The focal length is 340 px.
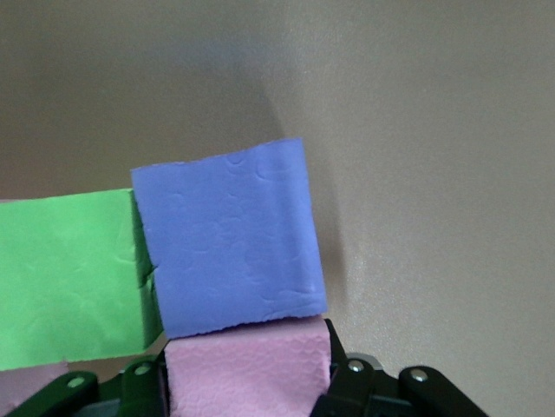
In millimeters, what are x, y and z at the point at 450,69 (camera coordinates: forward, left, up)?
(170, -88, 72)

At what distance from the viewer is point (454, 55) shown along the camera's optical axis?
170 mm

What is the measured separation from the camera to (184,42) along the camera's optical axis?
0.565 feet

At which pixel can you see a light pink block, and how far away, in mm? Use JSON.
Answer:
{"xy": [247, 369], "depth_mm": 114}

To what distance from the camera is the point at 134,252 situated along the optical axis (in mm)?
109

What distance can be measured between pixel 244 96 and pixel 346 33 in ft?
0.200

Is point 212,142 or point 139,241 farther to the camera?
point 212,142

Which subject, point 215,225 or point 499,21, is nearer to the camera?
point 215,225

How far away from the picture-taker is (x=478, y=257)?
17.5 centimetres

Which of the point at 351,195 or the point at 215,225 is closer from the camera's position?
the point at 215,225

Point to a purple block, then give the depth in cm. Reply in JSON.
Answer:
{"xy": [230, 239], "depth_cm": 11.4}

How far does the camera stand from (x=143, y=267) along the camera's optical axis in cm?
11.3

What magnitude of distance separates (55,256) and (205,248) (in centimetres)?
4.8

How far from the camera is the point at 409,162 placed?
0.173 meters

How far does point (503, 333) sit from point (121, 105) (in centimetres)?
23.5

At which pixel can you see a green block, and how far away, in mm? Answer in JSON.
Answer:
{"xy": [70, 278], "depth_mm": 108}

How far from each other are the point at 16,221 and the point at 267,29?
0.459 ft

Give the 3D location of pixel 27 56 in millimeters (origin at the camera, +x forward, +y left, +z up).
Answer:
(174, 132, 80)

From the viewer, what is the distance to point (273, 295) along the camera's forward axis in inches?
4.50

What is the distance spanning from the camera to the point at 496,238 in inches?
6.86
